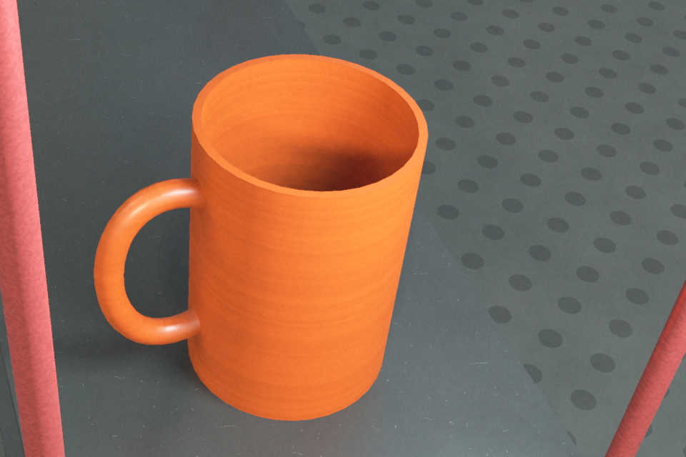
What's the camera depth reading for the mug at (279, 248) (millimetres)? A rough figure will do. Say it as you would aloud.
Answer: Three hundred fifty millimetres.
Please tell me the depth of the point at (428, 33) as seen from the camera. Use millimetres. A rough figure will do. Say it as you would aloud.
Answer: One thousand one hundred seventy-six millimetres.
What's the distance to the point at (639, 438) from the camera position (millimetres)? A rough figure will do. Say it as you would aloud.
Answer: Three hundred seventy-four millimetres.
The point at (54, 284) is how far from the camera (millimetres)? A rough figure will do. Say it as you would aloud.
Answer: Four hundred forty-eight millimetres.
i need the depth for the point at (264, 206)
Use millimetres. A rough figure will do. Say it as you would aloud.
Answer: Three hundred forty millimetres.
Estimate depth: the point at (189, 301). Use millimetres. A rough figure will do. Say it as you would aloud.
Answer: Four hundred ten millimetres.
